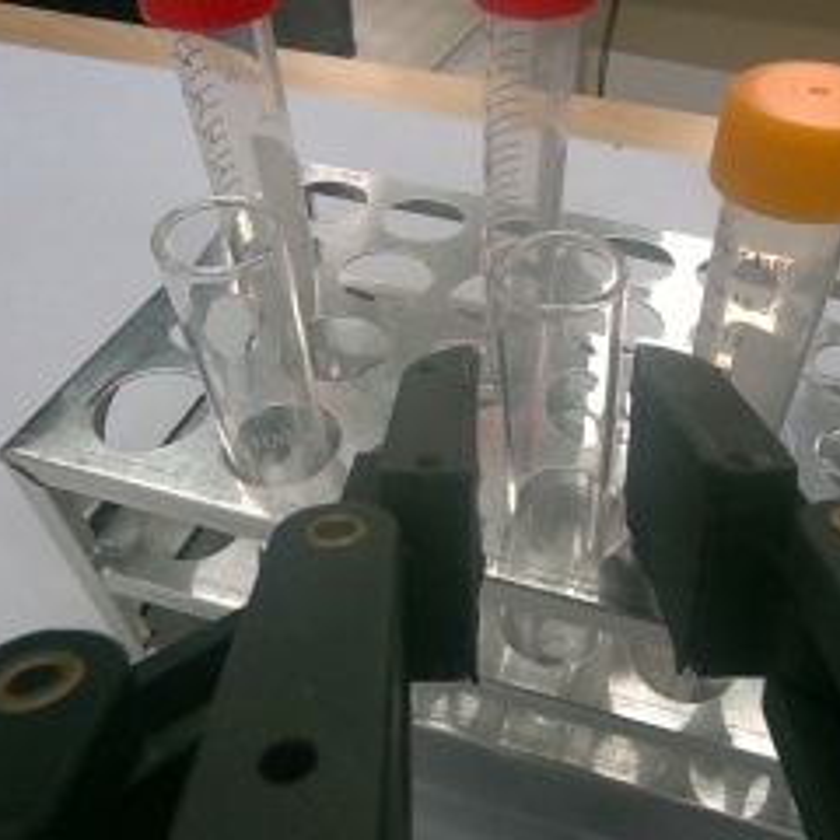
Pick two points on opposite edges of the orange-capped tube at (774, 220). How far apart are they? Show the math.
Physical size ≈ 3.7 cm
Edge pixels: (718, 362), (836, 66)
Size in the image = sqrt((836 - 718)^2 + (362 - 66)^2) = 319 px
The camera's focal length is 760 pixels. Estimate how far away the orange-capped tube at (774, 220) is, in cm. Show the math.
Distance from the camera = focal length * physical size / size in the image = 760 * 3.7 / 319 = 8.8 cm
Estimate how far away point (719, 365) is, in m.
0.101
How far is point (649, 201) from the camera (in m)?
0.323
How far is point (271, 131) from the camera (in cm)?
12.9
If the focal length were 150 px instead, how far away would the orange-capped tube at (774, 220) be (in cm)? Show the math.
Distance from the camera = focal length * physical size / size in the image = 150 * 3.7 / 319 = 1.7 cm
